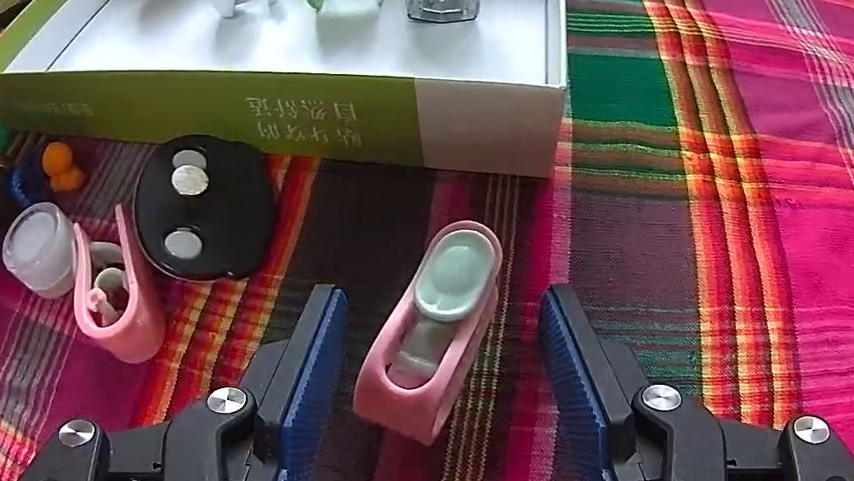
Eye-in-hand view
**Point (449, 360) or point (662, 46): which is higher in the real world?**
It's point (449, 360).

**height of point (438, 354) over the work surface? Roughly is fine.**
Its height is 2 centimeters.

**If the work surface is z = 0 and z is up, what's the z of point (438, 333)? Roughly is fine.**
It's 2 centimeters up.

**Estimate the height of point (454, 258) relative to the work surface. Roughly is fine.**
It's 2 centimeters up.

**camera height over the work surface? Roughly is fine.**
It's 12 centimeters up.

